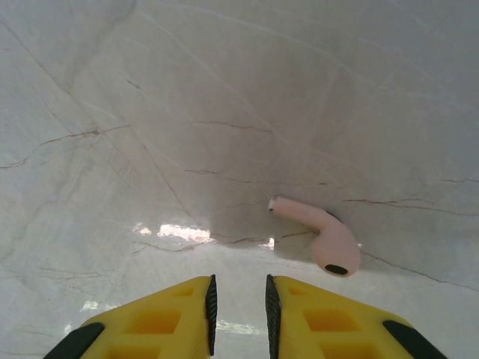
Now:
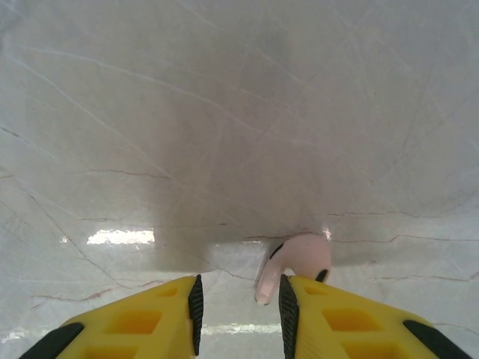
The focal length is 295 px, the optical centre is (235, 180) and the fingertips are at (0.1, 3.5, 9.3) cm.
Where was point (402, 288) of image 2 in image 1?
out of view
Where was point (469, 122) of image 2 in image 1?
out of view
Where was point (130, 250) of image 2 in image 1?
[226, 204]
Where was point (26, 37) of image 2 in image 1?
out of view
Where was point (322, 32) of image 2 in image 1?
out of view
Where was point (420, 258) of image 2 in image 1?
out of view
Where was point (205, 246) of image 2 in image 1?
[297, 206]
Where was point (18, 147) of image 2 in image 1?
[138, 98]
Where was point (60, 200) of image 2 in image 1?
[168, 150]
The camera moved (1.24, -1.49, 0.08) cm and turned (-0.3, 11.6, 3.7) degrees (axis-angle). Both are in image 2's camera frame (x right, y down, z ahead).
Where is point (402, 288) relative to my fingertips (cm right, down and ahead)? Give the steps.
Match in image 1: out of view, so can't triangulate
Depth ≈ 10.6 cm
Right of the camera = (x − centre x) × depth ÷ focal length = (402 − 235) × 10.6 ÷ 295 = 6.0 cm
Down from the camera = (y − centre y) × depth ÷ focal length = (288 − 180) × 10.6 ÷ 295 = 3.9 cm
Offset = (right, down, depth) − fingertips = (6.0, 3.9, 10.6) − (0.1, 3.5, 9.3) = (5.9, 0.4, 1.3) cm
Between the fingers? no
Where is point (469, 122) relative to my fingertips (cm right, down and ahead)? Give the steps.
Match in image 1: out of view, so can't triangulate
Depth ≈ 8.5 cm
Right of the camera = (x − centre x) × depth ÷ focal length = (469 − 235) × 8.5 ÷ 295 = 6.7 cm
Down from the camera = (y − centre y) × depth ÷ focal length = (122 − 180) × 8.5 ÷ 295 = -1.7 cm
Offset = (right, down, depth) − fingertips = (6.7, -1.7, 8.5) − (0.1, 3.5, 9.3) = (6.6, -5.2, -0.8) cm
Between the fingers? no
